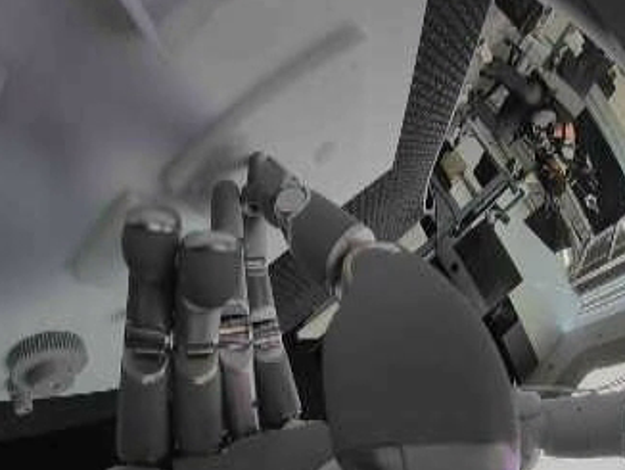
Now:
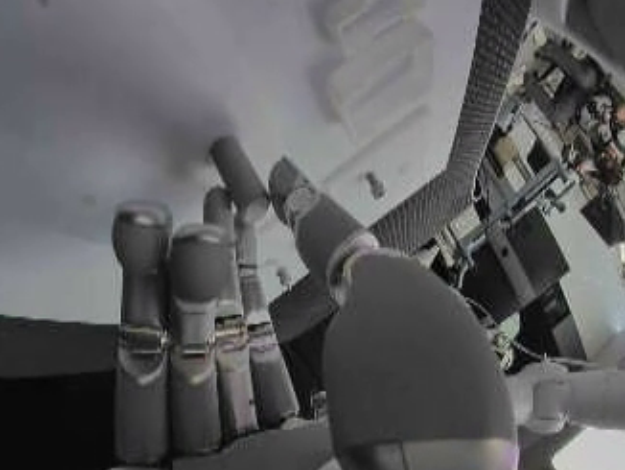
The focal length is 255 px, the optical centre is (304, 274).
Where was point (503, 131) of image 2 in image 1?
[451, 145]
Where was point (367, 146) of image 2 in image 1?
[241, 104]
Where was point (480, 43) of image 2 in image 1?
out of view
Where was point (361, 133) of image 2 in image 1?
[217, 68]
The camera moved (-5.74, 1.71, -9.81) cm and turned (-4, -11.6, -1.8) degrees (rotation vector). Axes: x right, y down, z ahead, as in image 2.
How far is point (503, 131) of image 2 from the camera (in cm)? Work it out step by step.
Match in image 1: (451, 145)
Lens distortion: too large to triangulate
Depth by eye ≈ 99.8 cm
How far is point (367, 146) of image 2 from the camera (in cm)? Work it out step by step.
Match in image 1: (241, 104)
Lens distortion: too large to triangulate
Depth by eye ≈ 19.8 cm
